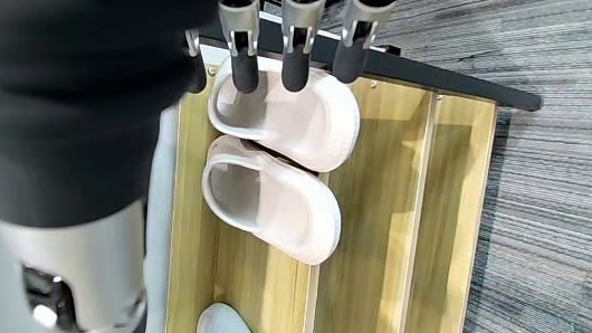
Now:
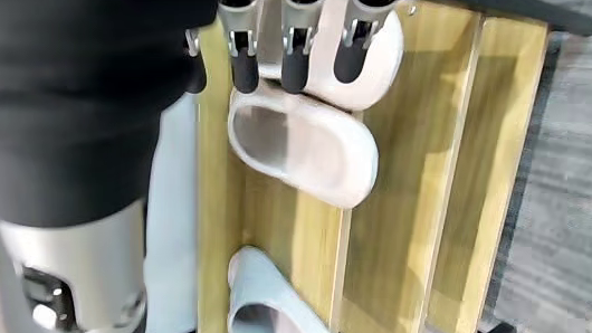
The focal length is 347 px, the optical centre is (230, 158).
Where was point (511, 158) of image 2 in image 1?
[472, 216]
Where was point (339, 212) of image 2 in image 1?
[307, 269]
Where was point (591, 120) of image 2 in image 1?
[542, 185]
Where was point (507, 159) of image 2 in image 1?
[468, 220]
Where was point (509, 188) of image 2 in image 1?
[473, 246]
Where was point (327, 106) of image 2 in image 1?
[296, 167]
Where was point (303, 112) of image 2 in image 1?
[273, 170]
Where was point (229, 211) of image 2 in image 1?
[203, 265]
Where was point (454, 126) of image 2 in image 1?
[415, 188]
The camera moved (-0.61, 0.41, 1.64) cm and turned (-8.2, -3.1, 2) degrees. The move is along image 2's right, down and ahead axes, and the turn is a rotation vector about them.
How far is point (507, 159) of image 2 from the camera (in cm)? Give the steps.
Same point in image 1: (468, 220)
Lens distortion: small
Corrected for the turn = (468, 220) rotated by (8.2, 3.1, -2) degrees = (494, 162)
Shift in x = 494 - 507 = -13 px
Pixels from centre = 494 - 230 = 264 px
Depth = (focal length * move right - pixels from centre * move ahead) / shift = (347 * (-0.61) - 264 * 1.64) / (-13) = (-211.67 - 432.96) / (-13) = -644.63 / (-13) = 49.6 cm
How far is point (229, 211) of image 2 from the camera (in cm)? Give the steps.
Same point in image 1: (203, 265)
Lens distortion: small
Corrected for the turn = (203, 265) rotated by (8.2, 3.1, -2) degrees = (225, 213)
Shift in x = 225 - 229 = -4 px, too small to triangulate
Depth: about 49.7 cm
